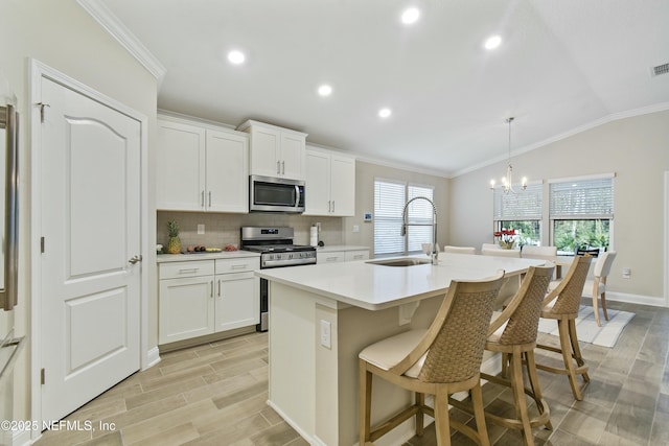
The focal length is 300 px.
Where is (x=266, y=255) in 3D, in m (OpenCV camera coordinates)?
(-0.77, 0.37, 3.38)

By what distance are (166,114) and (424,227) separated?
5171 millimetres

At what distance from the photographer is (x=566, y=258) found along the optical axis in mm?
5336

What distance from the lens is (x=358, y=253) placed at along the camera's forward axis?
450 centimetres

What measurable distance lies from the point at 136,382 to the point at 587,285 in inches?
202

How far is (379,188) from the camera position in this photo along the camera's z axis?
567 centimetres

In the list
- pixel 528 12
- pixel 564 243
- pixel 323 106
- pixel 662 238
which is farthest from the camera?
pixel 564 243

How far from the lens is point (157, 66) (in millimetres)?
2602

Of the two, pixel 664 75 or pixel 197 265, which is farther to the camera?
pixel 664 75

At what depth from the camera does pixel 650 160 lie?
15.1 feet

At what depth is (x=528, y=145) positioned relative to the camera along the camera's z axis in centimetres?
579

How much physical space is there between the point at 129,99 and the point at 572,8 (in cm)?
381

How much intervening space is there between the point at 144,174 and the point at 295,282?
5.86 feet

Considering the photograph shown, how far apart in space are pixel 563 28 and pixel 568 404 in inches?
128

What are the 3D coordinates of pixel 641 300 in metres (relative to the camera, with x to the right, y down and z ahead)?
(4.79, 1.21, 4.67)

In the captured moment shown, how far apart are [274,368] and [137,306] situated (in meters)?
1.33

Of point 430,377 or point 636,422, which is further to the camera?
point 636,422

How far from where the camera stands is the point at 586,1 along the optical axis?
2527 millimetres

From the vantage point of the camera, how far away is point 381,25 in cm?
248

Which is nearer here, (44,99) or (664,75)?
(44,99)

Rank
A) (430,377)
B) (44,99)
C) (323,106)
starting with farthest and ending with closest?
(323,106) → (44,99) → (430,377)

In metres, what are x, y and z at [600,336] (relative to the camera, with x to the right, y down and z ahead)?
(2.95, 1.26, 3.31)

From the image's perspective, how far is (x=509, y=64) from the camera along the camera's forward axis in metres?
3.23
